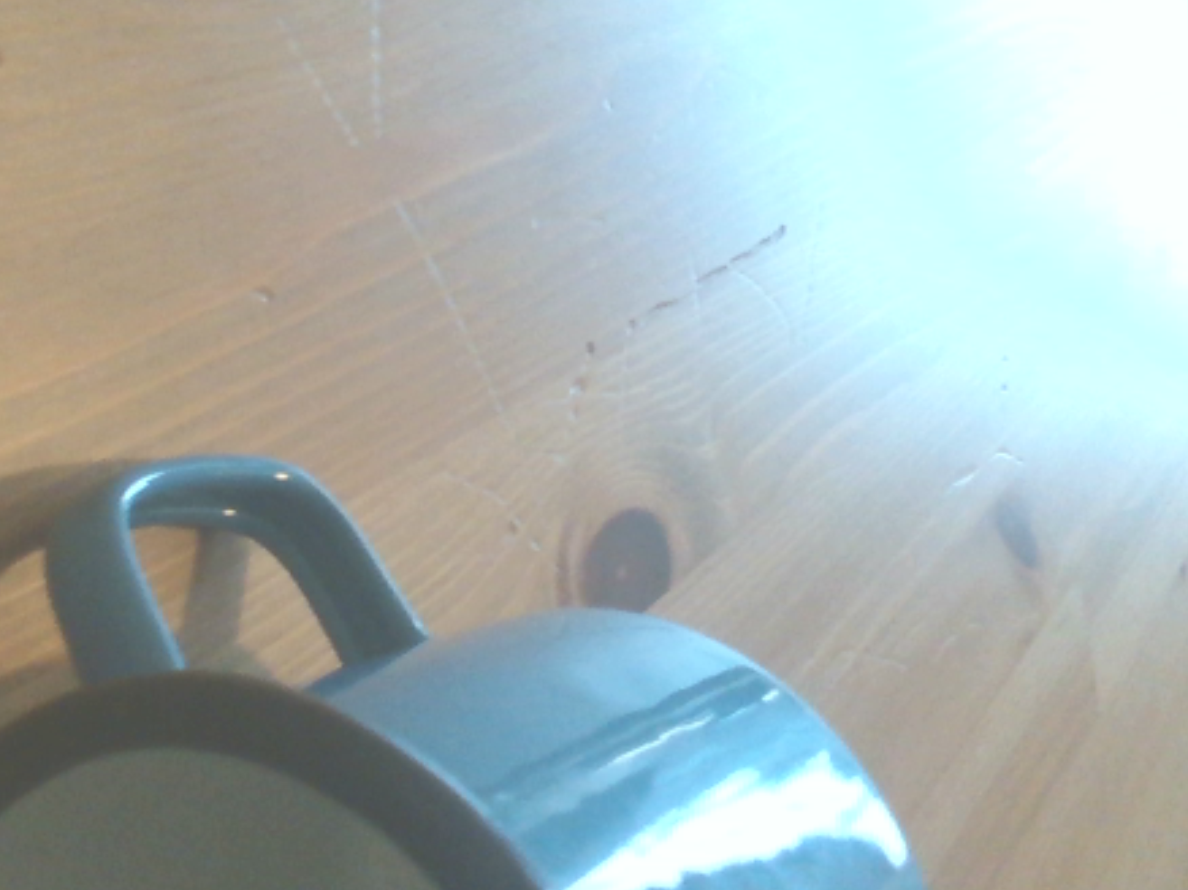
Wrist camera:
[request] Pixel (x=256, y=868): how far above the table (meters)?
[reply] 0.052
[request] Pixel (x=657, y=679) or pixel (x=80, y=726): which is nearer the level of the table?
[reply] pixel (x=80, y=726)
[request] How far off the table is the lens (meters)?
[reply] 0.145
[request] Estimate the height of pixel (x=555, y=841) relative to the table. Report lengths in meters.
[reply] 0.070
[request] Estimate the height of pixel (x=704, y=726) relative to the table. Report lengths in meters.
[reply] 0.066
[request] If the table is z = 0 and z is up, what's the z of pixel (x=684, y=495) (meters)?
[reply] 0.000
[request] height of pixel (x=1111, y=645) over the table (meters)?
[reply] 0.000
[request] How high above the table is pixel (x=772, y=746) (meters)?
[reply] 0.069
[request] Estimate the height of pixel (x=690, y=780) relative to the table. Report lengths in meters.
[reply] 0.069
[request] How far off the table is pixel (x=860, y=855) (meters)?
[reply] 0.077
